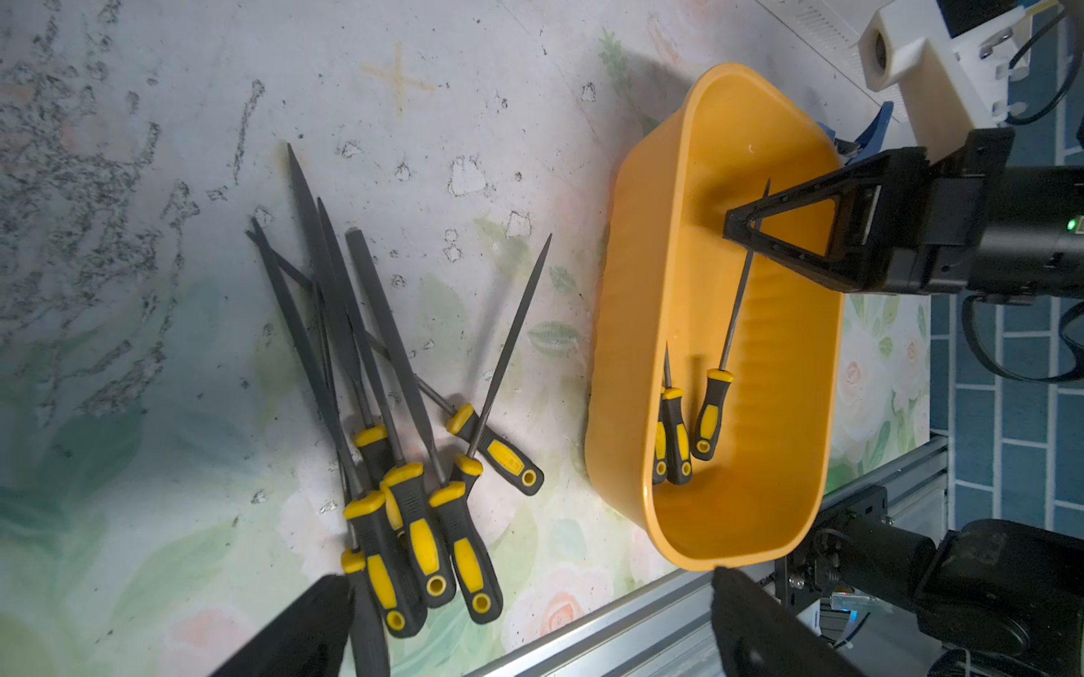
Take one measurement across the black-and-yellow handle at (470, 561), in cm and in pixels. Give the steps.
Physical size ~ 6.0 cm
Endpoints: (445, 487), (490, 621)
Apparent size = sqrt((490 - 445)**2 + (621 - 487)**2) = 141 px
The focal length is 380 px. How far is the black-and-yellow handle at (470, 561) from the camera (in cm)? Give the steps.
Depth = focal length * physical size / apparent size = 380 * 6.0 / 141 = 16.2 cm
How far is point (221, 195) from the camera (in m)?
0.15
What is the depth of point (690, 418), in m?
0.27
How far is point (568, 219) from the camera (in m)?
0.22
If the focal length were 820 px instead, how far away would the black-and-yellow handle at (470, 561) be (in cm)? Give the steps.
Depth = focal length * physical size / apparent size = 820 * 6.0 / 141 = 34.9 cm
